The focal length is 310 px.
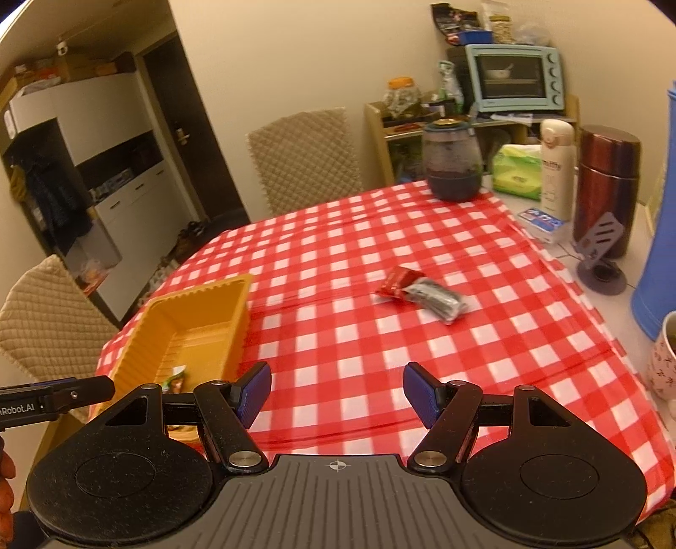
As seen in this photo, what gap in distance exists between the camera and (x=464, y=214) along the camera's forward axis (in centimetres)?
56.1

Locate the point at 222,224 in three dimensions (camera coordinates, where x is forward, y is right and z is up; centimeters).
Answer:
(311.8, -120.5, 71.0)

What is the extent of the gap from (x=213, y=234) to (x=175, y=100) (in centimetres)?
154.1

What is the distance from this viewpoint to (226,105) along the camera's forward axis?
127.0cm

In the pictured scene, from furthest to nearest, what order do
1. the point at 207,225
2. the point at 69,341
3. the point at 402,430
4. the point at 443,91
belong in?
the point at 207,225, the point at 443,91, the point at 69,341, the point at 402,430

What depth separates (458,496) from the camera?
0.05m

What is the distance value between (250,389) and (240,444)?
0.04 meters

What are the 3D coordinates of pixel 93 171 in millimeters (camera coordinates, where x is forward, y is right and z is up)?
(1839, -1957, 964)

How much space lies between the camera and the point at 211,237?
2933 millimetres

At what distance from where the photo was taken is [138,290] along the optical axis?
7.203 feet

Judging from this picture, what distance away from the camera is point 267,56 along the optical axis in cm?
113.2

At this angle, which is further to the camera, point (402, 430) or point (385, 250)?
point (385, 250)

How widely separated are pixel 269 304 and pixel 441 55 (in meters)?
1.40

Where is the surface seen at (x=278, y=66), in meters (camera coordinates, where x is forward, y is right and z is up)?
(1.163, -0.267, 1.035)

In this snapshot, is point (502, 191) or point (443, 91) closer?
point (502, 191)

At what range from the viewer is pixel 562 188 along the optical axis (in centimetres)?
43.3

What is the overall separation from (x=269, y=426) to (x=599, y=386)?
0.37 metres

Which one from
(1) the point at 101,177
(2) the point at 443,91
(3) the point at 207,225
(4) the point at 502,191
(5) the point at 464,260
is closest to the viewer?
(5) the point at 464,260

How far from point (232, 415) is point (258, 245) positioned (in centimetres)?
64.8

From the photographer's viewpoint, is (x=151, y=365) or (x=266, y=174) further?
(x=266, y=174)

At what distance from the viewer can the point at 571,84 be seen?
83.3cm

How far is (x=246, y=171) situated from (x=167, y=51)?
2336 mm

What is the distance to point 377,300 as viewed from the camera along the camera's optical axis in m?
0.44
